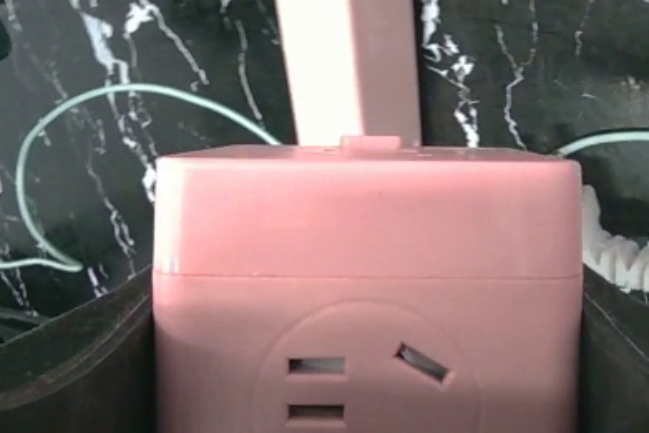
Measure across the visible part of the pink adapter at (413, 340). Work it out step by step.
True size: about 5.6 cm
Edge pixels: (156, 340), (576, 340)
Size in pixels = 576 - 156 = 420 px
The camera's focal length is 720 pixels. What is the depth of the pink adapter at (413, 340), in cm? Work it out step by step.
Distance = focal length * true size / size in pixels = 720 * 5.6 / 420 = 9.6 cm
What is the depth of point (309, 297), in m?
0.093
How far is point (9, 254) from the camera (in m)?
0.474
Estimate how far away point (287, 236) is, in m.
0.093
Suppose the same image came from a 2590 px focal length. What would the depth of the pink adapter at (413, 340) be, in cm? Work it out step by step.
Distance = focal length * true size / size in pixels = 2590 * 5.6 / 420 = 34.5 cm
